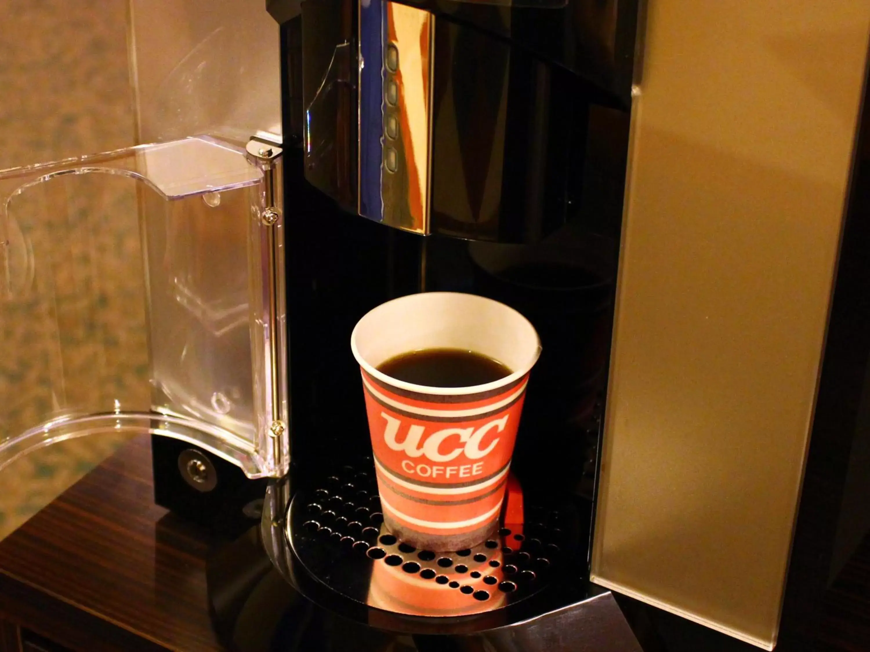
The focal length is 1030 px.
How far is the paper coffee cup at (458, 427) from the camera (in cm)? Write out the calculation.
Edge pixels: (445, 291), (445, 551)
Physical size ≈ 12.7 cm
Size in the image = 551 - 291 = 260 px
Distance = focal length · physical size / size in the image = 1030 · 12.7 / 260 = 50.3 cm
